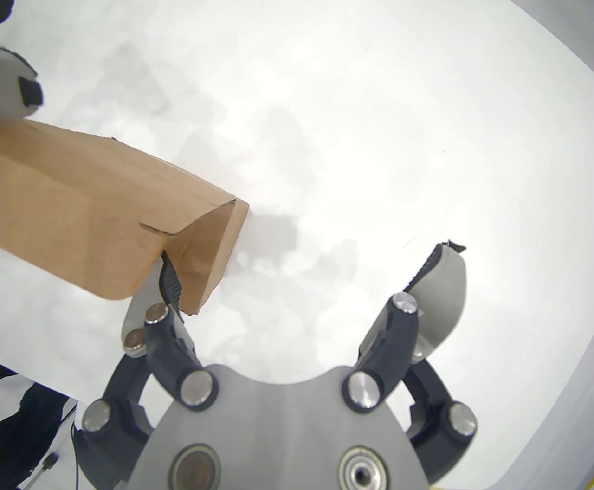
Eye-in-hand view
What's the z-distance of pixel (375,249) from the camera? Reply in plain English. Around 227 millimetres.
What's the z-distance of pixel (305,249) from the camera? Reply in plain English. Around 224 millimetres.
What's the z-distance of pixel (306,198) from the camera? Reply in plain English. Around 216 millimetres.
What's the z-distance of pixel (92,98) from the camera? Reply in plain English. Around 193 millimetres.
